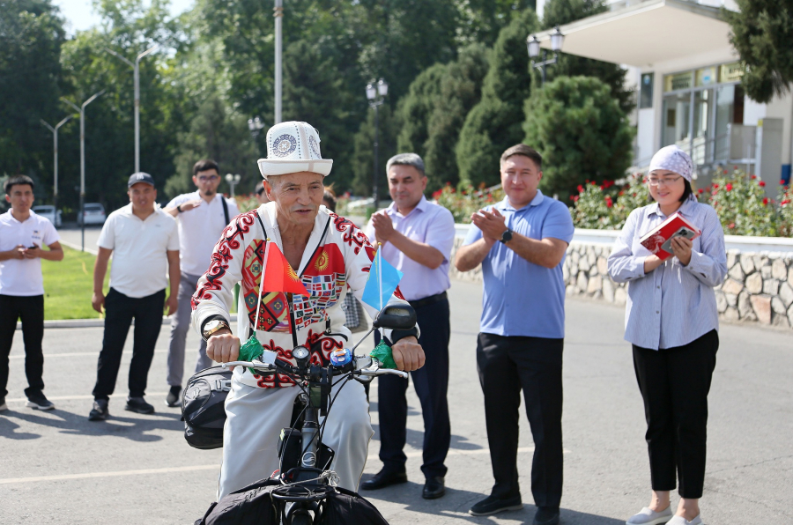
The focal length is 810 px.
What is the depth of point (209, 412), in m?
3.46
